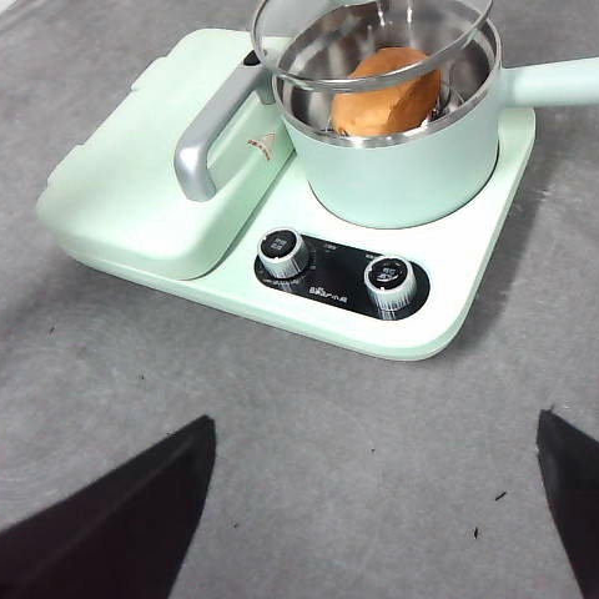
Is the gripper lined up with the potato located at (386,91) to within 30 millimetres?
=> no
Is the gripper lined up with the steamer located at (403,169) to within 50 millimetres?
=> yes
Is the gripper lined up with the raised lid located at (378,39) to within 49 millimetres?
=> no
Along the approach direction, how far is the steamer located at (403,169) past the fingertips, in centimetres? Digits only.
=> 26.3
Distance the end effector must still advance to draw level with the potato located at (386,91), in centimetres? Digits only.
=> 29.1
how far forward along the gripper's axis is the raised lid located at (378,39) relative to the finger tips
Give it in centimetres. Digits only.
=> 35.0
